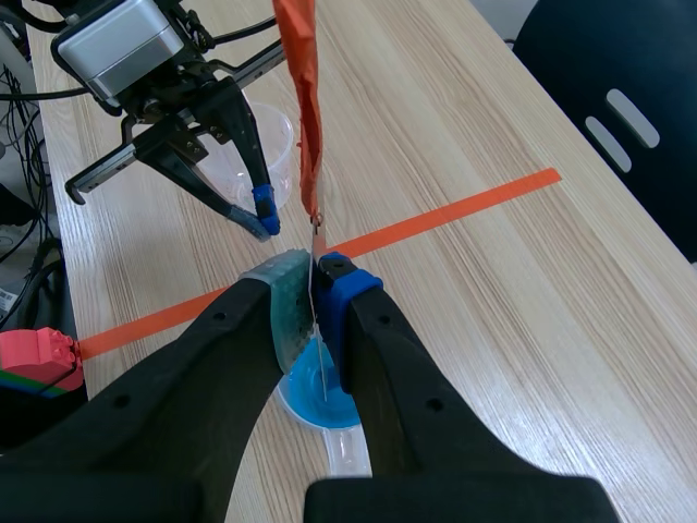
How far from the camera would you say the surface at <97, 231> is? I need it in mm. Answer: 458 millimeters
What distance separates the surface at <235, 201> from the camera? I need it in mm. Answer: 463 millimeters
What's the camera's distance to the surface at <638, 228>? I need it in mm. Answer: 470 millimeters
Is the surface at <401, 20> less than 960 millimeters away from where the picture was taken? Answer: yep
